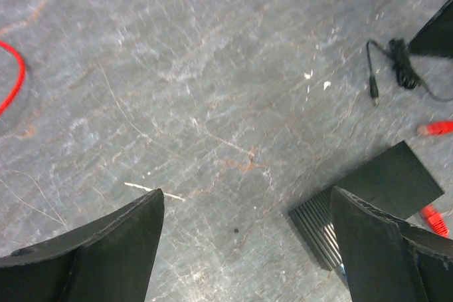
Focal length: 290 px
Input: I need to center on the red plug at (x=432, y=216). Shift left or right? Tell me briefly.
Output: Right!
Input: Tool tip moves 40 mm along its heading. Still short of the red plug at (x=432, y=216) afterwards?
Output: yes
